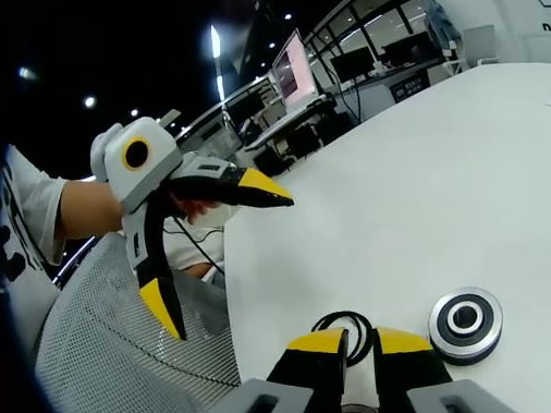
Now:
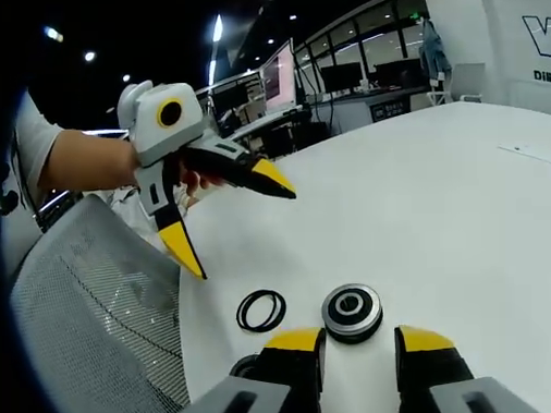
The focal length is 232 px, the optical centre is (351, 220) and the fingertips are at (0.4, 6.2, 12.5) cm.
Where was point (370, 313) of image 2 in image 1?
[491, 330]
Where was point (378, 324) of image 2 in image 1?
[496, 341]
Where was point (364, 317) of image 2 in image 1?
[484, 335]
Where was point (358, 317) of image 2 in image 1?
[478, 336]
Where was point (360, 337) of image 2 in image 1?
[480, 357]
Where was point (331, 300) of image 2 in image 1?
[440, 312]
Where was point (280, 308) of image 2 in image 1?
[365, 332]
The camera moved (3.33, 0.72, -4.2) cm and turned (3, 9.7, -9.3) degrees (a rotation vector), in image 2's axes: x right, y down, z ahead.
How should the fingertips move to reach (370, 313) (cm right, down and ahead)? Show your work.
Match in image 1: (491, 330)
Lens distortion: too large to triangulate
Estimated depth ≈ 14.4 cm
Right of the camera ≈ 1.2 cm
Down from the camera ≈ 6.1 cm
Offset = (right, down, depth) − fingertips = (1.2, 6.1, 14.4) − (0.4, 6.2, 12.5) = (0.8, -0.1, 1.9) cm
Would the fingertips close on that exact spot? no
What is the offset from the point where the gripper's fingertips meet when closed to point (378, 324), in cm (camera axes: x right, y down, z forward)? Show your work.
Match in image 1: (496, 341)
Lens distortion: too large to triangulate
Estimated depth ≈ 14.6 cm
Right of the camera ≈ 1.8 cm
Down from the camera ≈ 7.0 cm
Offset = (right, down, depth) − fingertips = (1.8, 7.0, 14.6) − (0.4, 6.2, 12.5) = (1.4, 0.8, 2.1) cm
Would the fingertips close on that exact spot? no
